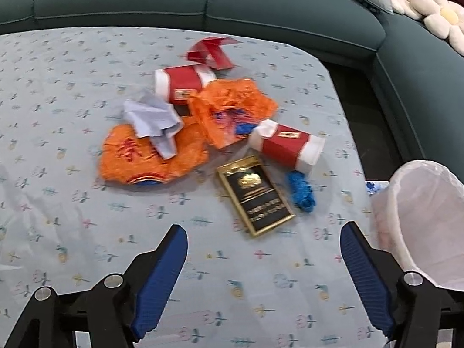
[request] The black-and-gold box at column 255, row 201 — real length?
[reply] About 0.093 m
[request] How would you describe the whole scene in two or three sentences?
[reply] A table with a pale, floral-patterned cloth holds a cluster of crumpled wrappers, red-and-white items and a dark box with gold markings. Dark green seating curves around the table, and a white-lined bin stands at the right. Two black and blue gripper fingers reach in from the bottom.
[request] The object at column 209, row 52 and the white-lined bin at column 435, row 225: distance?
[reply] About 0.524 m
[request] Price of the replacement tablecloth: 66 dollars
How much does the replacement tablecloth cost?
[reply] 66 dollars
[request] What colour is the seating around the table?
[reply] The seating is dark green.
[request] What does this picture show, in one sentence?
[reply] A gripper reaches over a patterned tablecloth scattered with crumpled wrappers and small packages.
